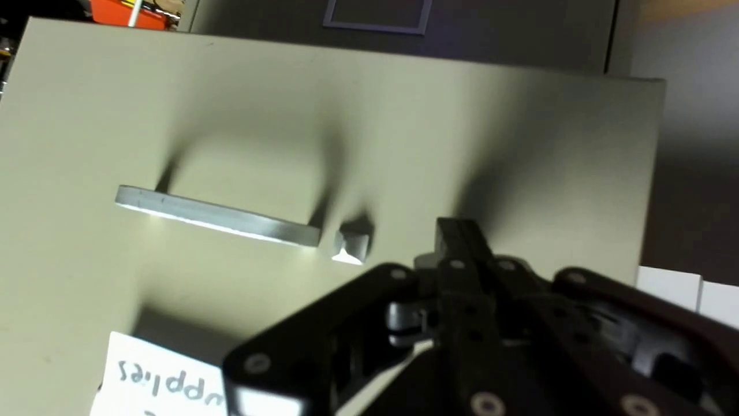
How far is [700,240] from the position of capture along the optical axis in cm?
78.2

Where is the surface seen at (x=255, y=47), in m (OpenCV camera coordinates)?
(-0.067, -0.093, 0.243)

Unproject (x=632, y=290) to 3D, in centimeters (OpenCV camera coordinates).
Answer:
(7.0, 2.2, 11.5)

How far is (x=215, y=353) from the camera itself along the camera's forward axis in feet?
0.719

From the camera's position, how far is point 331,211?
218 millimetres

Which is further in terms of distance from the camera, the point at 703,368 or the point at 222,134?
the point at 222,134

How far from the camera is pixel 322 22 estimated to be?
0.363 metres

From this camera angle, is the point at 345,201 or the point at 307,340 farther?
the point at 345,201

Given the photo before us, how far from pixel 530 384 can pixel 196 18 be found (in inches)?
16.62

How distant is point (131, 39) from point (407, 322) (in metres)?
0.255

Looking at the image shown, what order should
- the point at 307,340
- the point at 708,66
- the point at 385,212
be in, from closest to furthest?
the point at 307,340, the point at 385,212, the point at 708,66

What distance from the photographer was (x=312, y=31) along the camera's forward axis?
0.365 m

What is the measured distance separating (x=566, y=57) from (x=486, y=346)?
0.295 metres

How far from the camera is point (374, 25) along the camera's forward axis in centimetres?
35.2

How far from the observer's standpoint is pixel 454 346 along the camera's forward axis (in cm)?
8.5

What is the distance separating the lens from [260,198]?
228mm

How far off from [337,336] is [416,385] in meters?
0.022

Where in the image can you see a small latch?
[351, 245]
